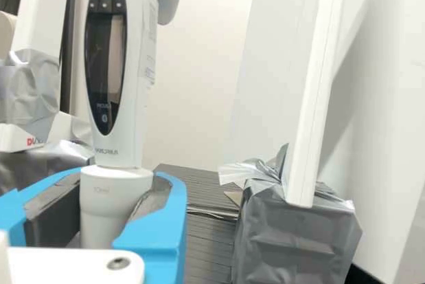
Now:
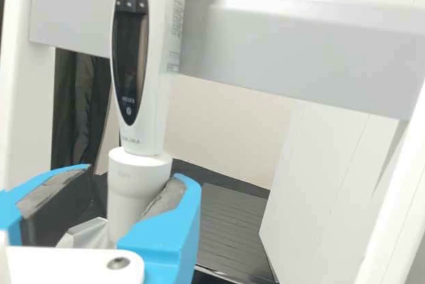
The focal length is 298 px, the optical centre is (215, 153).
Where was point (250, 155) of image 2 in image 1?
[191, 162]
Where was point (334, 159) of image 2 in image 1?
[277, 71]
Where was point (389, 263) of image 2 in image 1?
[329, 12]
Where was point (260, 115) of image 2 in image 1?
[199, 123]
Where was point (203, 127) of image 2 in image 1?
[145, 138]
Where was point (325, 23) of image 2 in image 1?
out of view
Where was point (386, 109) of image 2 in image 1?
out of view
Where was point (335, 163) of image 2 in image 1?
[278, 73]
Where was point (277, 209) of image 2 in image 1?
[231, 147]
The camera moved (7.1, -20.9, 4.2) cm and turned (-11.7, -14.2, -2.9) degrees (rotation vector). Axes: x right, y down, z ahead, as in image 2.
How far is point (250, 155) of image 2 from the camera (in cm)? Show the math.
Match in image 1: (191, 162)
Lens distortion: small
Corrected for the turn = (191, 162) rotated by (11.7, 14.2, 2.9) degrees = (267, 101)
Parallax in y = 101 - 155 = -54 px
Pixels from centre = 101 - 153 = -52 px
Depth = (focal length * move down - pixels from centre * move ahead) / parallax = (298 * (-20.9) - (-52) * 4.2) / (-54) = (-6228.2 - (-218.4)) / (-54) = -6009.8 / (-54) = 111.3 cm
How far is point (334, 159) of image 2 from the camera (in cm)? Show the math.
Match in image 1: (277, 71)
Lens distortion: small
Corrected for the turn = (277, 71) rotated by (11.7, 14.2, 2.9) degrees = (377, -5)
Parallax in y = -5 - 159 = -164 px
Pixels from centre = -5 - 153 = -158 px
Depth = (focal length * move down - pixels from centre * move ahead) / parallax = (298 * (-20.9) - (-158) * 4.2) / (-164) = (-6228.2 - (-663.6)) / (-164) = -5564.6 / (-164) = 33.9 cm
